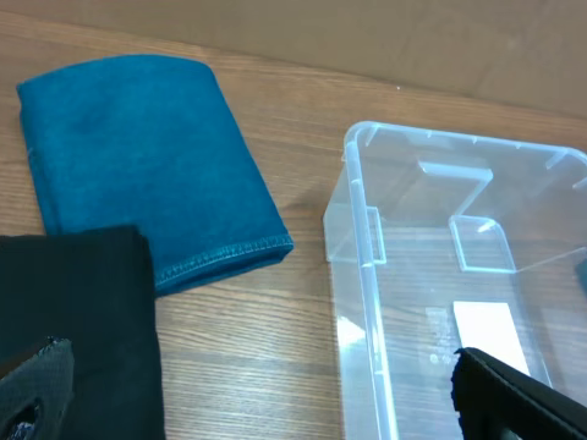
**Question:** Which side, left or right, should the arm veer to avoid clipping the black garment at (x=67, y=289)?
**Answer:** Right

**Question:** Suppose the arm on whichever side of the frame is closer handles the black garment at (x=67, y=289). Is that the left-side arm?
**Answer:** Yes

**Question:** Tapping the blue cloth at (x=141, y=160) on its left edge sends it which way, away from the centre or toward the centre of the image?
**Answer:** Toward the centre

